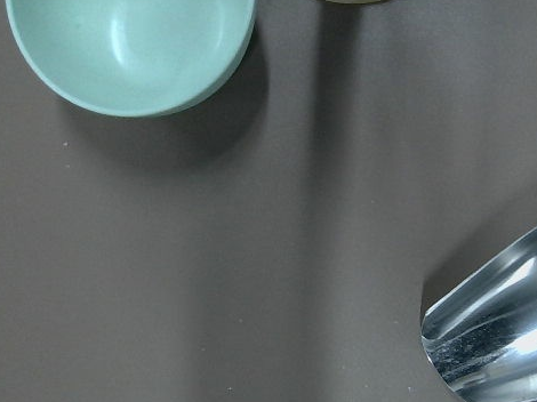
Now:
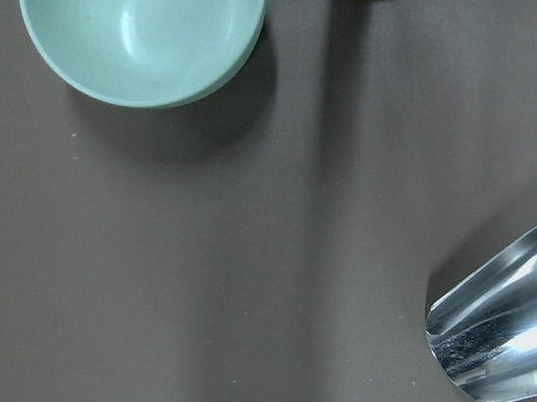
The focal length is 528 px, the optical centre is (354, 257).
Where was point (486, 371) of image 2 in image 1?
[482, 376]
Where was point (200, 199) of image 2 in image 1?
[193, 207]
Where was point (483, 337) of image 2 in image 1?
[479, 341]
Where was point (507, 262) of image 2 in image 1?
[503, 265]
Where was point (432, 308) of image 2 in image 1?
[427, 313]
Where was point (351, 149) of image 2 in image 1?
[344, 154]
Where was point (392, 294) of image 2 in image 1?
[387, 299]
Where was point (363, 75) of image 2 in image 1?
[355, 80]
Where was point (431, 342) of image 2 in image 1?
[426, 346]
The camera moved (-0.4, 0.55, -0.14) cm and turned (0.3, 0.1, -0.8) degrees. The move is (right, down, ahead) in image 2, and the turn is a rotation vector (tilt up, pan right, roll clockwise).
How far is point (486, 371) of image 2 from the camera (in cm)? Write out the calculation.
Same point in image 1: (482, 376)
Lens distortion: small
Corrected for the turn = (482, 376) rotated by (-0.3, -0.1, 0.8) degrees = (479, 381)
Shift in y = 381 - 371 = 10 px
Pixels from centre = 381 - 257 = 124 px
Depth = (focal length * move down - pixels from centre * move ahead) / shift = (528 * 0.55 - 124 * (-0.14)) / 10 = (290.4 - (-17.36)) / 10 = 307.76 / 10 = 30.8 cm
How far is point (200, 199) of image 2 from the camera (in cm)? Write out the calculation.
Same point in image 1: (193, 207)
Lens distortion: small
Corrected for the turn = (193, 207) rotated by (-0.3, -0.1, 0.8) degrees = (193, 208)
Shift in y = 208 - 199 = 9 px, too small to triangulate
Depth ≈ 33.4 cm
